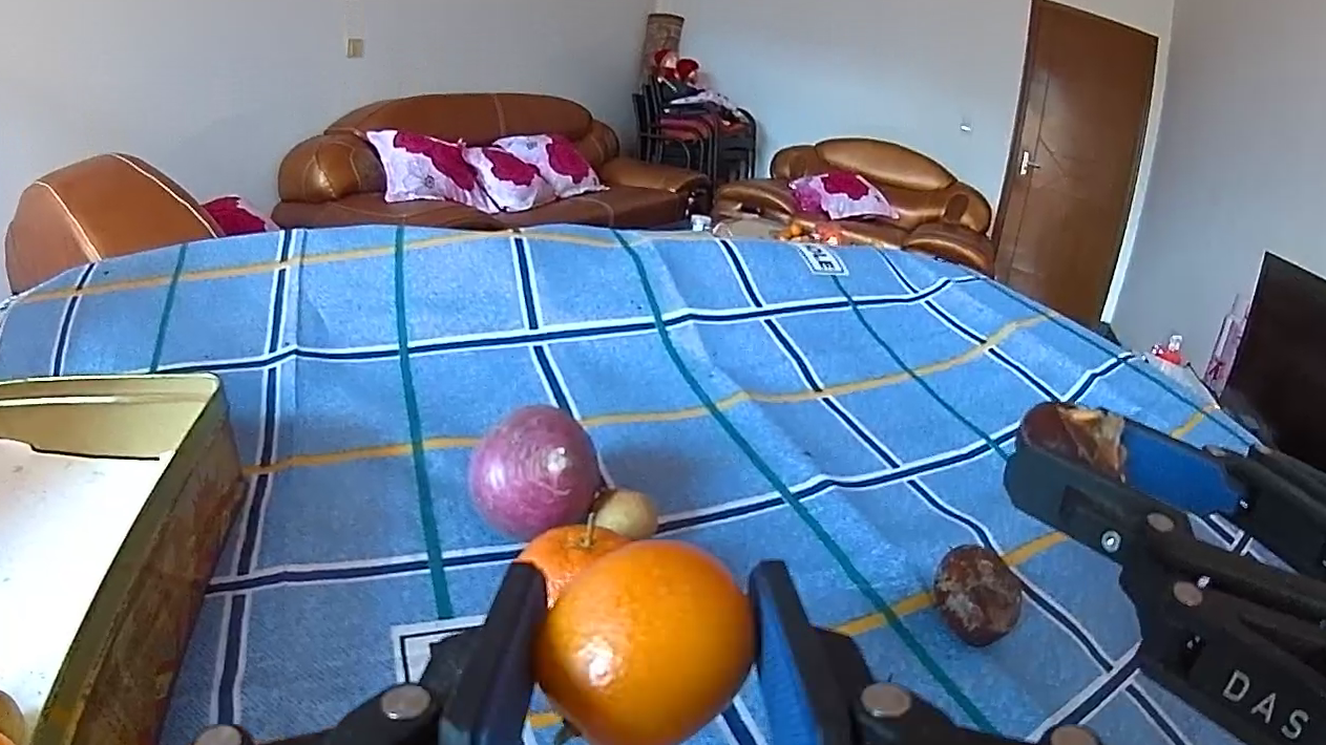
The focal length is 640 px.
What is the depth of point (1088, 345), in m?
0.39
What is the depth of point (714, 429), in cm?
32.8
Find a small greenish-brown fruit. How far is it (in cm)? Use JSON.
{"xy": [626, 512], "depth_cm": 23.8}
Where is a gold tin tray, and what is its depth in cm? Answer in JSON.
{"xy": [160, 607], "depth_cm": 15.4}
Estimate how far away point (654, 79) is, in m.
3.73
